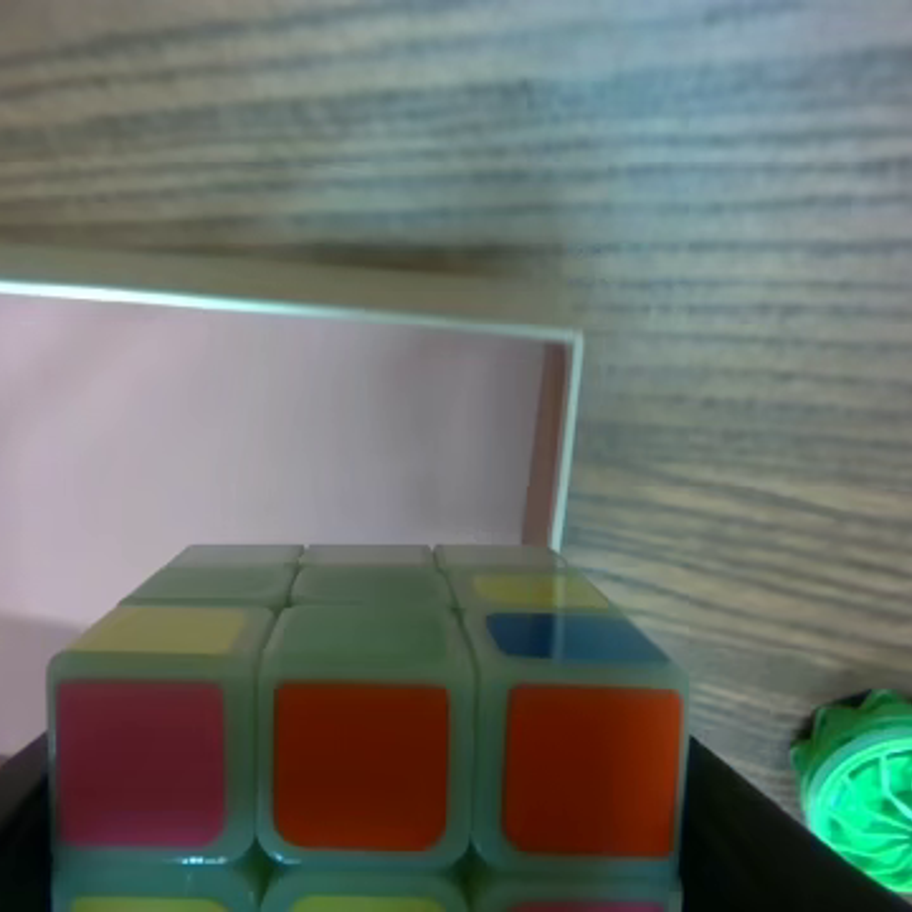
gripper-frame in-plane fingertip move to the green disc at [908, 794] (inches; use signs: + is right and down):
[6, 4]
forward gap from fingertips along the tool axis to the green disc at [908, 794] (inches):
4
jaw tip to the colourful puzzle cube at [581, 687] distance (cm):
4
